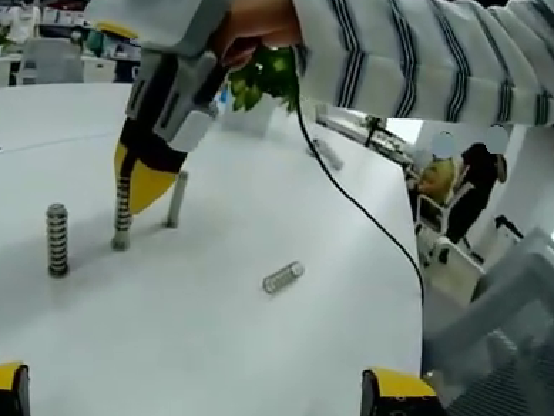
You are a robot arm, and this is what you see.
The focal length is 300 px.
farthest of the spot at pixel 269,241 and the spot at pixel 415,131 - the spot at pixel 415,131
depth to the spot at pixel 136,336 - 164 millimetres
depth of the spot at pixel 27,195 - 235 millimetres
